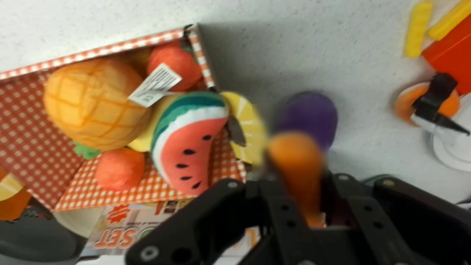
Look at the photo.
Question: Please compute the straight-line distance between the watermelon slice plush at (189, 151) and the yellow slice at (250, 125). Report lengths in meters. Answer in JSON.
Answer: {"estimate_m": 0.054}

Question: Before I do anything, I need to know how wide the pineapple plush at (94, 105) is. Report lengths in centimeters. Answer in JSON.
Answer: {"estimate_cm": 6.5}

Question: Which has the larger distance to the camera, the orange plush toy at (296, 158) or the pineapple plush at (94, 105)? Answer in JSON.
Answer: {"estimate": "pineapple plush"}

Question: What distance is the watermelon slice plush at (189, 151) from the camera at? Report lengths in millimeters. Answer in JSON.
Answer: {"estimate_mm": 223}

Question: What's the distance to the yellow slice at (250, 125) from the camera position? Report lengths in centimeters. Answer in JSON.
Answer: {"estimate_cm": 21.7}

